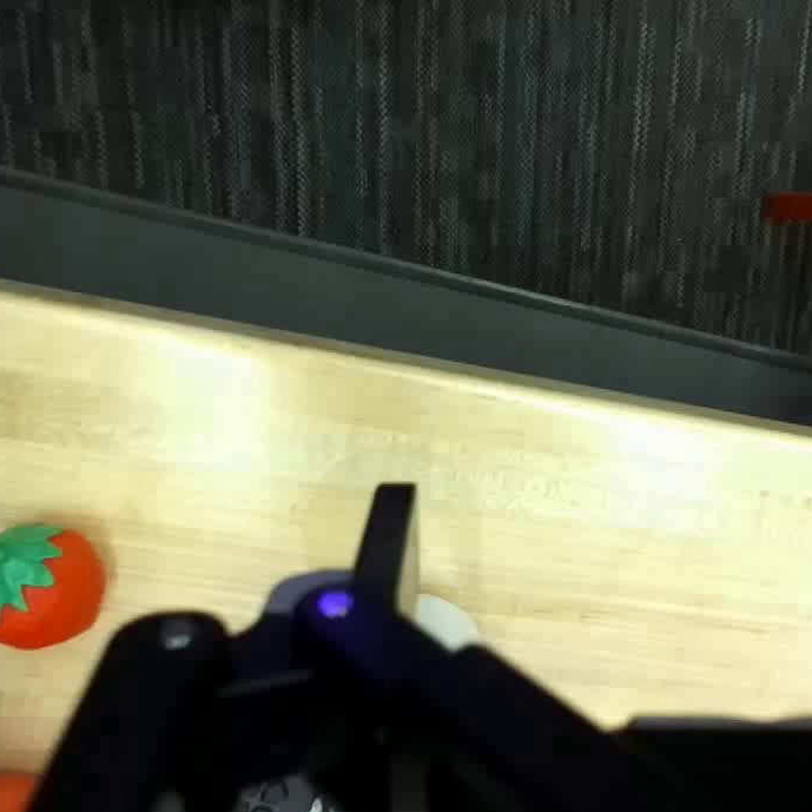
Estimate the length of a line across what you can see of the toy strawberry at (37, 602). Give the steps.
Real span ≈ 4.8 cm
Edge pixels: (37, 522), (37, 648)
Span in pixels = 648 - 522 = 126 px
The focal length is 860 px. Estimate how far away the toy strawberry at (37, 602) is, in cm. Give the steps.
Distance = focal length * real span / span in pixels = 860 * 4.8 / 126 = 32.8 cm
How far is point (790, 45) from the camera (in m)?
1.34
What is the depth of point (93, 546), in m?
0.35
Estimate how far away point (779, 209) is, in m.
1.39
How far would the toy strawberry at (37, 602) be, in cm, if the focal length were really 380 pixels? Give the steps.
Distance = focal length * real span / span in pixels = 380 * 4.8 / 126 = 14.5 cm
